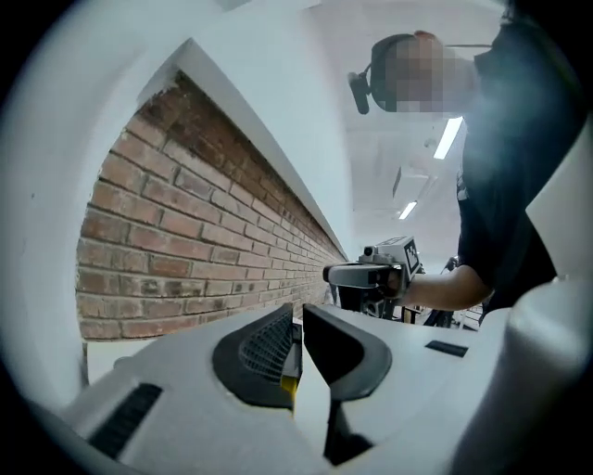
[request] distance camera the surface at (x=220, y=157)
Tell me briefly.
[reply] Its depth is about 15.7 inches.
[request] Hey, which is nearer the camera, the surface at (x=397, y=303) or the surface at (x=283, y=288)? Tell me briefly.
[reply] I'd say the surface at (x=397, y=303).
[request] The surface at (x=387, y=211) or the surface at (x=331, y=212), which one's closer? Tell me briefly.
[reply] The surface at (x=331, y=212), it seems.
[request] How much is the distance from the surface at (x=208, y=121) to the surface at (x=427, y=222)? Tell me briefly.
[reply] Just about 219.4 inches.
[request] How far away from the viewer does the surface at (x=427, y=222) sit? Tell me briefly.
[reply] Approximately 141.1 inches.
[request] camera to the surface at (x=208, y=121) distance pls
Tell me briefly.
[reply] Roughly 12.8 inches from the viewpoint.
